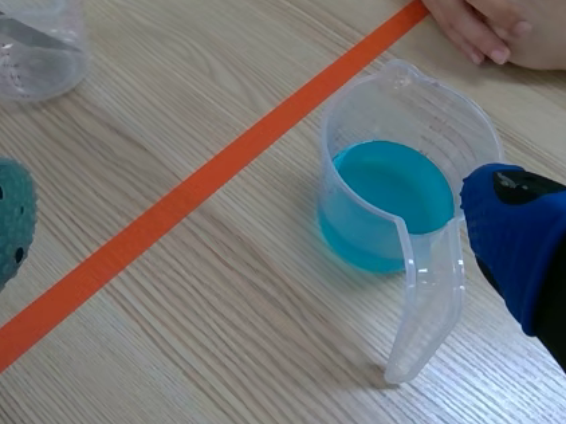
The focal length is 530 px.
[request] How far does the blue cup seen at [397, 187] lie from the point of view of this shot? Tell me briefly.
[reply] 328 mm, roughly.
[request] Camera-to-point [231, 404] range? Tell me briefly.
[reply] Roughly 277 mm.
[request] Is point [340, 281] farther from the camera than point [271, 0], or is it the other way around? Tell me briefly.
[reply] Point [271, 0], by depth.
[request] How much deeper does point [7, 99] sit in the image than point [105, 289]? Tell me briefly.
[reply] Point [7, 99] sits 51 mm further back.
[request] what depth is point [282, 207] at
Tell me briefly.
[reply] Its depth is about 334 mm.
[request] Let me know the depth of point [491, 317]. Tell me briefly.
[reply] Roughly 308 mm.
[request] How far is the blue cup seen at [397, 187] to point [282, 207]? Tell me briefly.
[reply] Approximately 73 mm.
